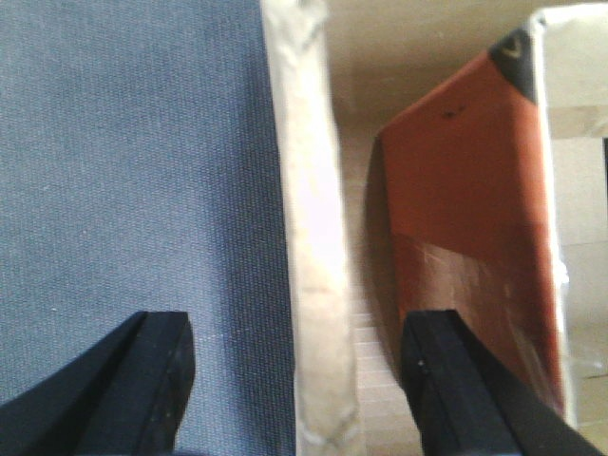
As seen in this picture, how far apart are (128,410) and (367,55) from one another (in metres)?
0.224

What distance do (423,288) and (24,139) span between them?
0.221 m

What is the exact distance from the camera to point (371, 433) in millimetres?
257

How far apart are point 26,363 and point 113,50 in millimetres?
177

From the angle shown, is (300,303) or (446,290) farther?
(446,290)

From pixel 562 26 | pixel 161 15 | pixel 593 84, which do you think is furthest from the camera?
pixel 161 15

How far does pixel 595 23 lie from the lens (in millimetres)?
97

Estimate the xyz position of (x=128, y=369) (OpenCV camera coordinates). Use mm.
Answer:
(-31, 30, 89)

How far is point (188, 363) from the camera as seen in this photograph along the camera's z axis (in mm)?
107

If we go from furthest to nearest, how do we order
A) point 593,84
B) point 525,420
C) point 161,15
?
point 161,15 > point 593,84 > point 525,420

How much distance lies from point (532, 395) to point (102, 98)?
25.0 cm

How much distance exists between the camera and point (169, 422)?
9.1 cm

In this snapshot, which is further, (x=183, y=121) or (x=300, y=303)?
(x=183, y=121)

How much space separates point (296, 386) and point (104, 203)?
0.210 meters

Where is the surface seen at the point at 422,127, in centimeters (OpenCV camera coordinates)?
(4.3, -2.7, 15.8)

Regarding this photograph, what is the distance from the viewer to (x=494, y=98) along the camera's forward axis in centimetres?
10.8

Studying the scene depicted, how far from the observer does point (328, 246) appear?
0.256 ft

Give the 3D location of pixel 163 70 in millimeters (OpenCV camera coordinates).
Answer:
(-72, -76, 262)

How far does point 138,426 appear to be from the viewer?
75mm

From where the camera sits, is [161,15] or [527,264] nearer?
[527,264]

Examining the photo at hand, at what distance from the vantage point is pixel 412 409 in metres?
0.100

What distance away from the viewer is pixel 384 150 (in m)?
0.252

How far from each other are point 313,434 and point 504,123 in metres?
0.076
